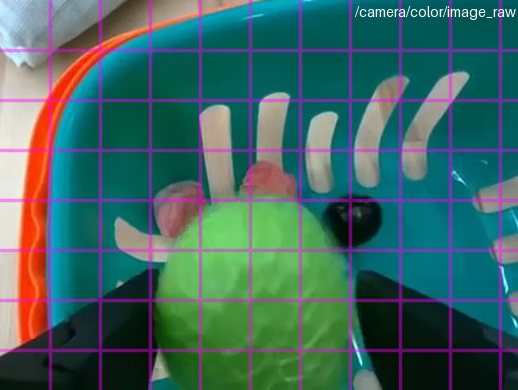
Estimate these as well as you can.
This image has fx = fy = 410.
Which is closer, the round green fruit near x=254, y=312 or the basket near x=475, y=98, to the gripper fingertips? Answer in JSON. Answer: {"result": "round green fruit"}
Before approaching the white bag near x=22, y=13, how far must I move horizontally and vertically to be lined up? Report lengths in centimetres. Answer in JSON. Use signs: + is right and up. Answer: {"right_cm": -11.8, "up_cm": 8.2}
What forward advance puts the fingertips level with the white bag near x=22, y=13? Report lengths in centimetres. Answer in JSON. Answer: {"result_cm": 14.6}
